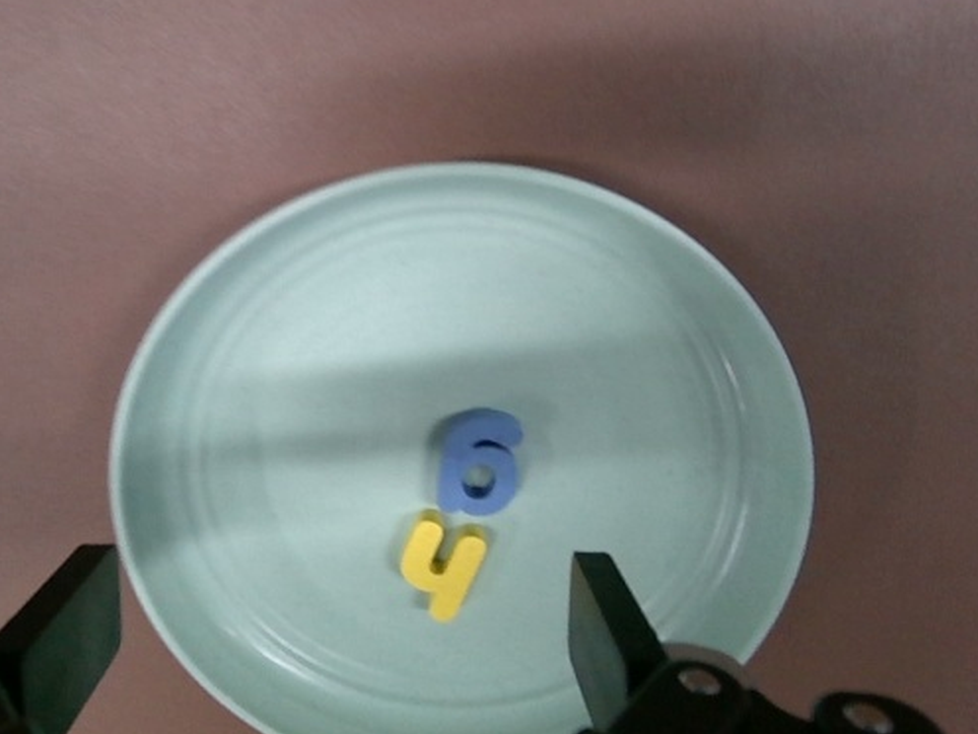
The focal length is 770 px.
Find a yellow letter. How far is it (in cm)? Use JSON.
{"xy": [448, 579], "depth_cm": 24.1}
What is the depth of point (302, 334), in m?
0.230
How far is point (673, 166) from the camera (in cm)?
21.6
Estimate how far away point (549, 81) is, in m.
0.211
